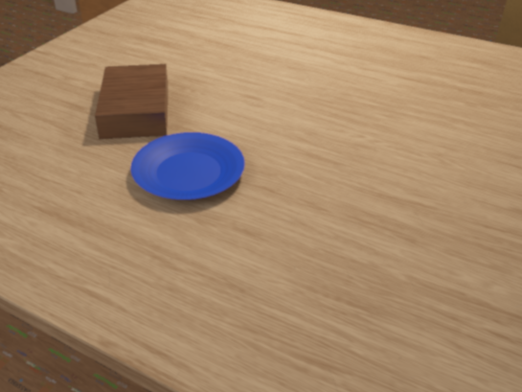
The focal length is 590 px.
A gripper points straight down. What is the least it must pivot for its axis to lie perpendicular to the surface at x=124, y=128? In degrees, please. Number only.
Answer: 90
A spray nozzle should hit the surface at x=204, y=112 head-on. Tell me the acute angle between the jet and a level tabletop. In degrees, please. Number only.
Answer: 90
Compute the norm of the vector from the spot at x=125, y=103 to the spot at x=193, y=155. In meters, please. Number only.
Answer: 0.168
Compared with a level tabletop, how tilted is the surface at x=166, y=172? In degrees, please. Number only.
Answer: 0
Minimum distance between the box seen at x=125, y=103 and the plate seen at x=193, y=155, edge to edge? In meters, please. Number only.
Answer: 0.027
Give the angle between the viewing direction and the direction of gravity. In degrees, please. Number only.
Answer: 51
